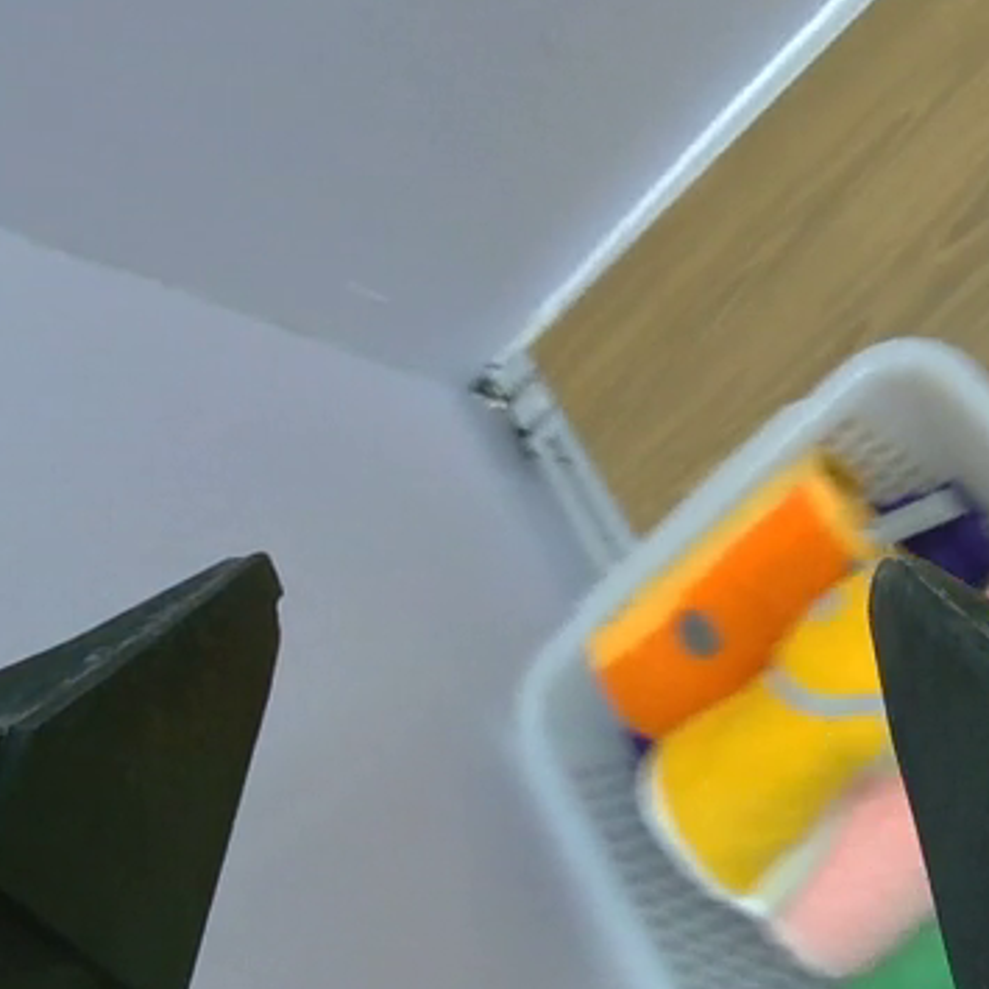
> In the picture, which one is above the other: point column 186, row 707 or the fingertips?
the fingertips
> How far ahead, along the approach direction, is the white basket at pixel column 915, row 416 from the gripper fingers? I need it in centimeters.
21.9
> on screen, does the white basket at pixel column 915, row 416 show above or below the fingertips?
above
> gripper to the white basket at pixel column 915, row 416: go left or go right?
right
